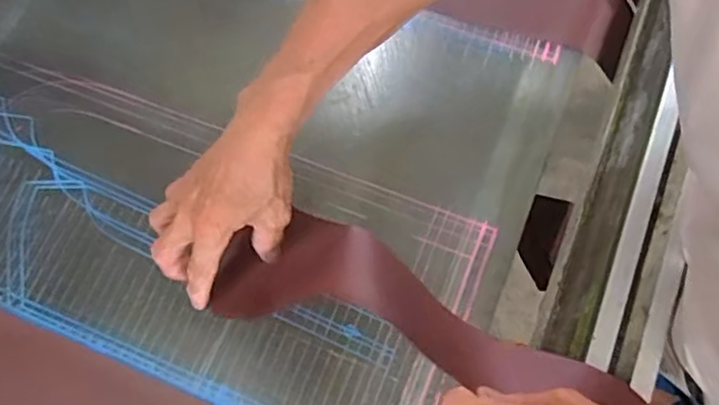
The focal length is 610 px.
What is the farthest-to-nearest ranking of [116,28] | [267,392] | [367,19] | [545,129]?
[116,28] > [545,129] > [267,392] > [367,19]

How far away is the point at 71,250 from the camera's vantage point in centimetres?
52.1

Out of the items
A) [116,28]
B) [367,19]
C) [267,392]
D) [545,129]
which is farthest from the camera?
[116,28]

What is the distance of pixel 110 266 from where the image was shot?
515 mm

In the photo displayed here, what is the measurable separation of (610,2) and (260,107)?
36.9 cm

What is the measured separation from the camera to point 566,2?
0.581 metres

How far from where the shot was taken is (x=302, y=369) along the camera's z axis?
1.586ft

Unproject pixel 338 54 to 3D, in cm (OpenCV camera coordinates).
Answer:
(-1.4, -10.0, 41.3)

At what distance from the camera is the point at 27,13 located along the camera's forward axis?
2.001 feet

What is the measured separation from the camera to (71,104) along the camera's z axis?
1.869 ft

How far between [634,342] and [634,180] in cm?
13.5

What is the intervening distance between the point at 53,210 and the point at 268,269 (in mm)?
207

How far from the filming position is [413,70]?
1.826ft

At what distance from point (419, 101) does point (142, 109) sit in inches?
10.13

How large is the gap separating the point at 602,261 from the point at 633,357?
0.079m

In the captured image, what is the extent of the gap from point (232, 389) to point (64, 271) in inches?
7.04

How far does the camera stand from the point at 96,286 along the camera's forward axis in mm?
509

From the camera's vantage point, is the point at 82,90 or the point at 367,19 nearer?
the point at 367,19

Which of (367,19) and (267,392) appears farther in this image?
(267,392)

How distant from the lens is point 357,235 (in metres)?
0.518

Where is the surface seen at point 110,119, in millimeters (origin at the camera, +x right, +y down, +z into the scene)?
(-232, -77, 565)

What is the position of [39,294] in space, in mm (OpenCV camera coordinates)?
(-269, 78, 508)

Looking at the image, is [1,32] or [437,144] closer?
[437,144]
